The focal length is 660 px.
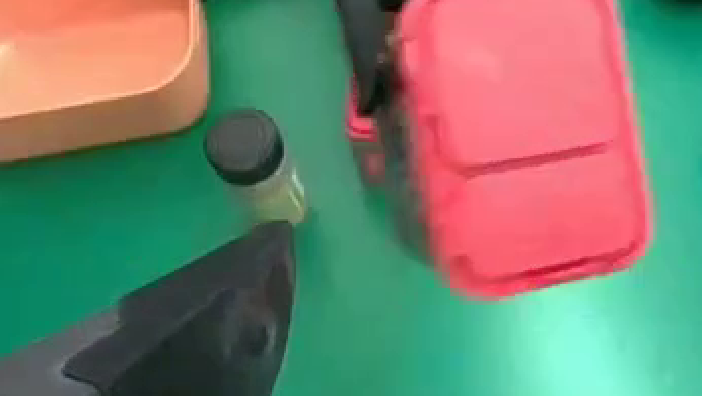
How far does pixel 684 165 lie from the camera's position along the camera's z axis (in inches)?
18.75

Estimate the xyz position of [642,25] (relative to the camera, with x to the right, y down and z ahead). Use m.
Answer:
(0.252, -0.149, 0.529)

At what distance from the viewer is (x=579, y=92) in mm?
129

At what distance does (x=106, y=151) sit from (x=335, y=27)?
0.207 metres

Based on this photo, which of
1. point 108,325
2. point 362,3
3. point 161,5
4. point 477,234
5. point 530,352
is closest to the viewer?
point 108,325

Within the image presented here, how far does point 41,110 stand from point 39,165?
0.306ft

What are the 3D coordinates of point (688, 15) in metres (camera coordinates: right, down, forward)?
(0.296, -0.159, 0.528)

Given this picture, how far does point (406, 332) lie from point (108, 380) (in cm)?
40.5

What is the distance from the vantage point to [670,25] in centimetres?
52.5

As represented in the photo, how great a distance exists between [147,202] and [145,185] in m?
0.014

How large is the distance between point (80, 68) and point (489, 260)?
523 millimetres

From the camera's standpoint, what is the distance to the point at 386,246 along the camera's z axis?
1.586ft

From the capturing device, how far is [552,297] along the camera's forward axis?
1.483ft

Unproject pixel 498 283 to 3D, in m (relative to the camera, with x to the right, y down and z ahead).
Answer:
(0.029, 0.017, 0.129)

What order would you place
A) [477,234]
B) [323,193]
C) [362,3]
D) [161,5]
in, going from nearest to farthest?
[477,234], [362,3], [323,193], [161,5]

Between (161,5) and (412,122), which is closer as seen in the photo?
(412,122)

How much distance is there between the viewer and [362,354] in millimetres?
456

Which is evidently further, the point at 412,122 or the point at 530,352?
the point at 530,352

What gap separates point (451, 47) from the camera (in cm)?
13.1

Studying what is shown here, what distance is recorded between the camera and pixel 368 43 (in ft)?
0.614

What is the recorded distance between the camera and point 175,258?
1.641 ft

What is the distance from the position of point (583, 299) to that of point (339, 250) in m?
0.176

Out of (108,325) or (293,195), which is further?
(293,195)
